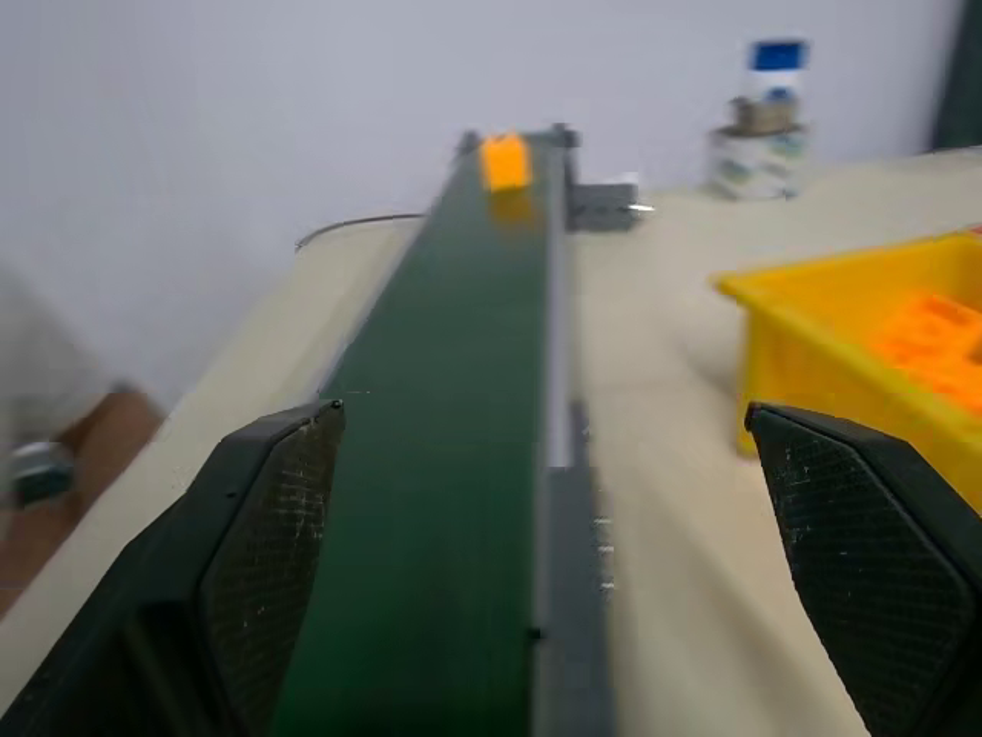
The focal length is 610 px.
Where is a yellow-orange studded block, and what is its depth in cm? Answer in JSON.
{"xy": [507, 161], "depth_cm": 46.4}
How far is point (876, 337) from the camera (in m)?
0.279
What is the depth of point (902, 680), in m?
0.065
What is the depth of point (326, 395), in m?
0.219
